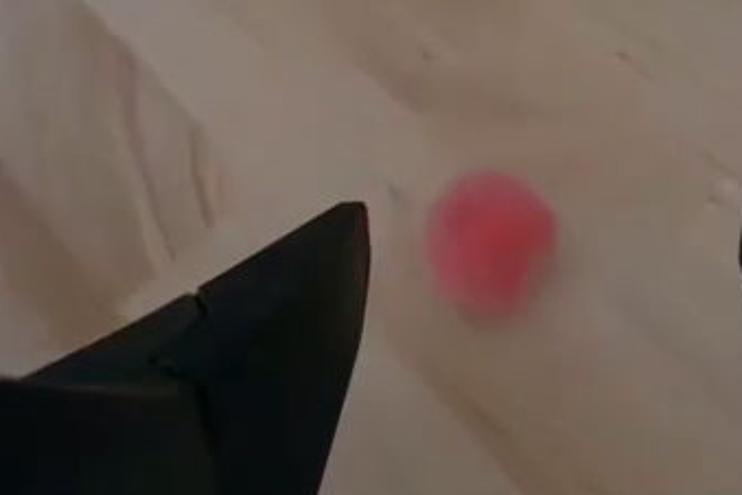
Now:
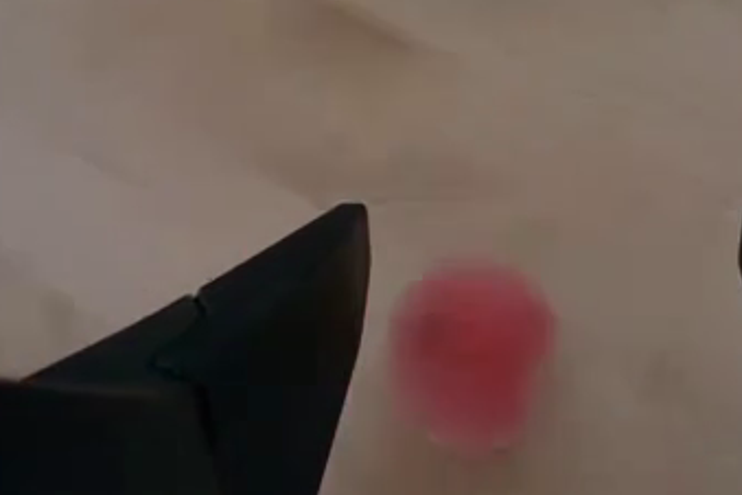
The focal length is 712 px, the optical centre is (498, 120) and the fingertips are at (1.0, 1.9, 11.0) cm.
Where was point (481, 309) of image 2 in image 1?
[499, 216]
